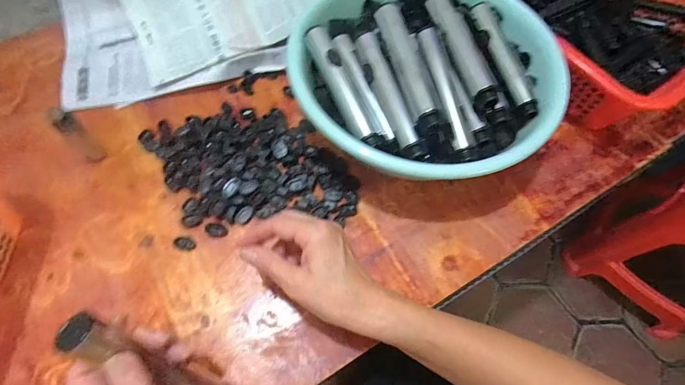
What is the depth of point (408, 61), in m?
0.361
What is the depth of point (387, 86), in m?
0.366
